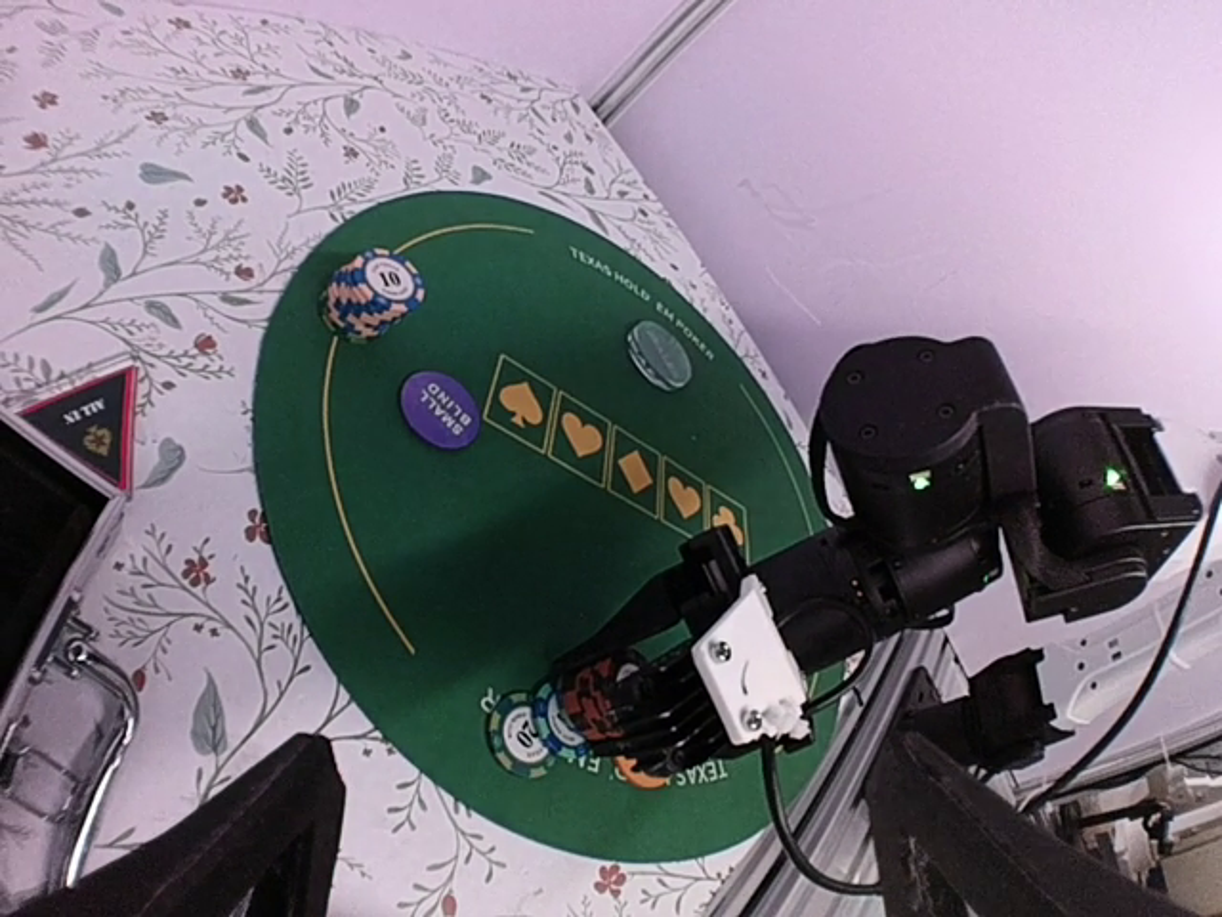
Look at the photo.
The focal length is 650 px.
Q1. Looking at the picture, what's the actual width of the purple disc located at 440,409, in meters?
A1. Approx. 0.049 meters

